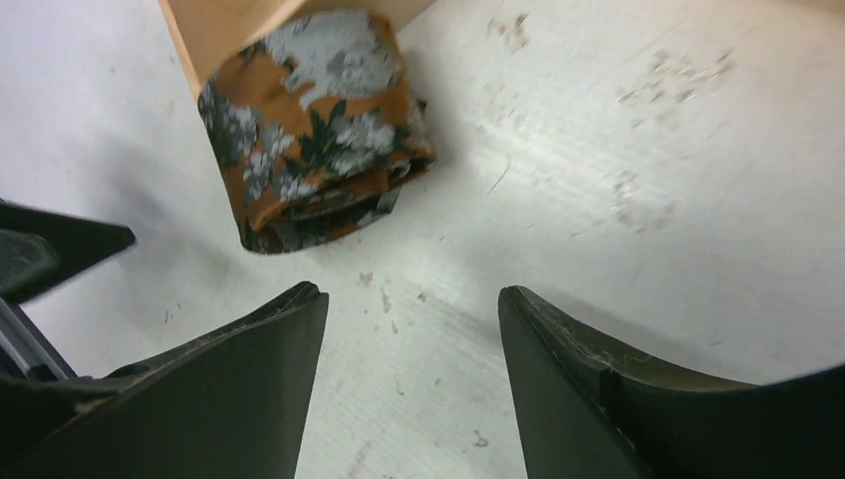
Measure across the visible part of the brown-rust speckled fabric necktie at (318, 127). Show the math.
Real size ≈ 8.8 cm
Opposite edges: (217, 160), (413, 97)
Size in pixels = √((413 - 217)² + (160 - 97)²) = 206 px
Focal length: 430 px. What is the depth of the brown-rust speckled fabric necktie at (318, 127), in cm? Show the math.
Distance from the camera = focal length · real size / size in pixels = 430 · 8.8 / 206 = 18.4 cm
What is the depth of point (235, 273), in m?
0.269
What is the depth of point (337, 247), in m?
0.233
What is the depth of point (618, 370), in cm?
7.3
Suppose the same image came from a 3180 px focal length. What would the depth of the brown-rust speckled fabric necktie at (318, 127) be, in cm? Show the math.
Distance from the camera = focal length · real size / size in pixels = 3180 · 8.8 / 206 = 135.8 cm
